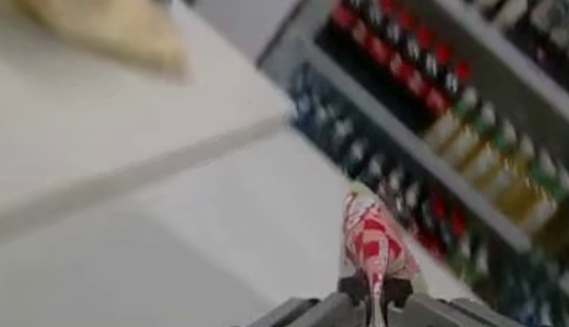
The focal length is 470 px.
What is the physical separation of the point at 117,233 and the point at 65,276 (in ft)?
0.157

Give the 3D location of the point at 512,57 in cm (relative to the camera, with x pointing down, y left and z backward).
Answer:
(-28.5, -61.3, -119.3)

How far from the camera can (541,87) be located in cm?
118.9

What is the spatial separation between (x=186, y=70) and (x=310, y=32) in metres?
0.929

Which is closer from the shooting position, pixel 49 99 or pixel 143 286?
pixel 143 286

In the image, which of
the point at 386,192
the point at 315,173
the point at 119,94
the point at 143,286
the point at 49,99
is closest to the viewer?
the point at 143,286

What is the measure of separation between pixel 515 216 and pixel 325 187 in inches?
39.32

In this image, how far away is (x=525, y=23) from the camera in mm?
1211

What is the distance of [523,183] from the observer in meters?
1.286

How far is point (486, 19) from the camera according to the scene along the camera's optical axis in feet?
4.096

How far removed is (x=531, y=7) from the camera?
1.199 m

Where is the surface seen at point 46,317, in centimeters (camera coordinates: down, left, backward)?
(7.3, 11.2, -23.8)

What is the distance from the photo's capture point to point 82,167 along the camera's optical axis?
1.087ft

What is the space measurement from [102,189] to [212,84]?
26.3 centimetres

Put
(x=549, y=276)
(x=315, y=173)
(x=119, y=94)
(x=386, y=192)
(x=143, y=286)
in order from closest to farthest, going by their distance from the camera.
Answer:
1. (x=143, y=286)
2. (x=119, y=94)
3. (x=315, y=173)
4. (x=549, y=276)
5. (x=386, y=192)

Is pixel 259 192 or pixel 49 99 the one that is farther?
pixel 259 192

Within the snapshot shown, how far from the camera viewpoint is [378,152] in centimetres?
155.9

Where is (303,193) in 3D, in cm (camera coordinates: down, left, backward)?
(3.2, -2.2, -49.6)

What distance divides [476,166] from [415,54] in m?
0.368

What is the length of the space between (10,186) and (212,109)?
25.2 centimetres

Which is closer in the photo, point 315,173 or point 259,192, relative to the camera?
point 259,192

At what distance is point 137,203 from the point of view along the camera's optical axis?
33.7 cm

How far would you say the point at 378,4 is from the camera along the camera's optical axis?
1.332m
